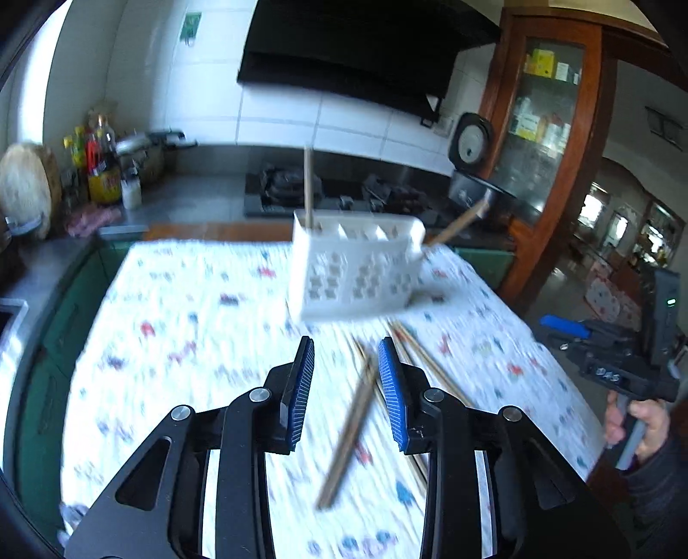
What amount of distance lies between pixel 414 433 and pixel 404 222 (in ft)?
1.215

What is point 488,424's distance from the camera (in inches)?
2.57

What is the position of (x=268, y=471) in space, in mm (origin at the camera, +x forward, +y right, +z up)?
(197, -76, -186)

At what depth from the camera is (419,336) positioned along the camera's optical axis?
40.2 cm

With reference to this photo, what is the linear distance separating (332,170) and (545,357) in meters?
1.064

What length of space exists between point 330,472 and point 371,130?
1234mm

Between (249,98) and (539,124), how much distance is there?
52.70 inches

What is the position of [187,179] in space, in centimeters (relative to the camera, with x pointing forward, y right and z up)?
(83.1, -61.1, 37.8)

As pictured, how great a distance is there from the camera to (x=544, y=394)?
327 mm

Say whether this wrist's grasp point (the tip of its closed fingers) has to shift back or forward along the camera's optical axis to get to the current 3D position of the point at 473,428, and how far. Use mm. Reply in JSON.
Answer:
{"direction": "back", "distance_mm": 65}

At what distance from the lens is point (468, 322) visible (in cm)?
46.0

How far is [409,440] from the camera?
0.213 ft

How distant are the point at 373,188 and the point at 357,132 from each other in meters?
0.297

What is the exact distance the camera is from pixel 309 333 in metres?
0.363

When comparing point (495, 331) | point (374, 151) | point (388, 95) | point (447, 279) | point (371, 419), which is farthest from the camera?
point (374, 151)

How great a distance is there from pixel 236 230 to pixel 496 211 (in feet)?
3.334

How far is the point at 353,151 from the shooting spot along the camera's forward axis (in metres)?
1.121

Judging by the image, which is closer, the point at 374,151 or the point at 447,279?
the point at 447,279

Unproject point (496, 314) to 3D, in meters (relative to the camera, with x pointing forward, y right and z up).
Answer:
(0.498, 0.318, -0.079)

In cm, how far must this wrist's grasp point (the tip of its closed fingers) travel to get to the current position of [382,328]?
28.0

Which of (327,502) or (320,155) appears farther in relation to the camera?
(320,155)

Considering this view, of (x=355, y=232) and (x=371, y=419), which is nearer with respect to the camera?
(x=371, y=419)

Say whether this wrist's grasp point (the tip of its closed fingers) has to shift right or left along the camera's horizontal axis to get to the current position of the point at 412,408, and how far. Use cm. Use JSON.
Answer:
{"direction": "right", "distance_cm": 2.1}

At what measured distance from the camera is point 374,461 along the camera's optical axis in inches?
8.99

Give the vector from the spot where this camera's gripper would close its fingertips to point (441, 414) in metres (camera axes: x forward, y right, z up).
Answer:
(-0.064, 0.028, -0.005)

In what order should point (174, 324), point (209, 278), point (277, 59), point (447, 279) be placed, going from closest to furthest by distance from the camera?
point (174, 324)
point (209, 278)
point (447, 279)
point (277, 59)

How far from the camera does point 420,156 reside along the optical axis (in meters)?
1.230
